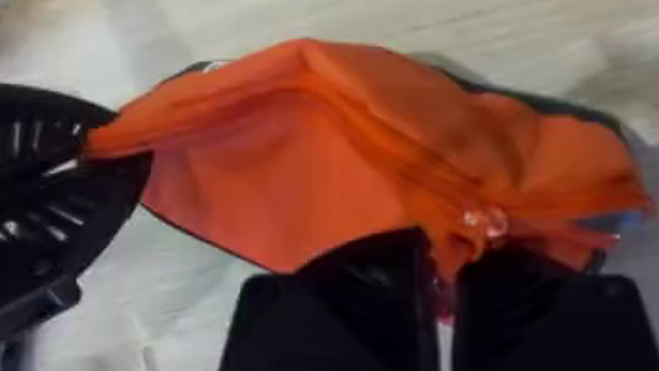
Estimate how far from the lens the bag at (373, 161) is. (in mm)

Its depth is about 212 millimetres.

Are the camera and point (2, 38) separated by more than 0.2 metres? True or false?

True.

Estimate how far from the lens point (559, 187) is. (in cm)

It's roughly 20.0 centimetres from the lens.

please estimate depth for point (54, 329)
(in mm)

About 387 millimetres.

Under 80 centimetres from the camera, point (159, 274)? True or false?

True.

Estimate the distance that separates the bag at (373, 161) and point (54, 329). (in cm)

It comes to 25.0 centimetres.

